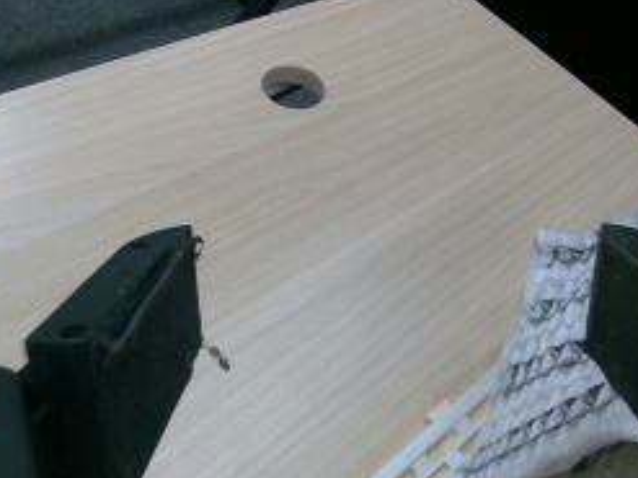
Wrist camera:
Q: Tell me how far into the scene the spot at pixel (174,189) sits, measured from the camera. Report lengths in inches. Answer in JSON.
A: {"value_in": 14.0}
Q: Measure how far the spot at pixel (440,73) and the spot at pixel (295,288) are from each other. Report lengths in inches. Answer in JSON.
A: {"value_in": 9.9}
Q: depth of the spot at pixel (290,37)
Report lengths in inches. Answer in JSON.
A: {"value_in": 18.3}
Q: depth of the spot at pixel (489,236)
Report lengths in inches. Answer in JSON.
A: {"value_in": 14.9}
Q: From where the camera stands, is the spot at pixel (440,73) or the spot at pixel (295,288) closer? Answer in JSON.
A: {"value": "spot at pixel (295,288)"}
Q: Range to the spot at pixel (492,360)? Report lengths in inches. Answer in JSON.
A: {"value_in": 12.8}
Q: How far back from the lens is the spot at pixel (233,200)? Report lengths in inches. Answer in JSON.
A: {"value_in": 14.2}
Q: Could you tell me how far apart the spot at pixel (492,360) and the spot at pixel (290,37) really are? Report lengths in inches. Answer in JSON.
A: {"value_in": 12.0}
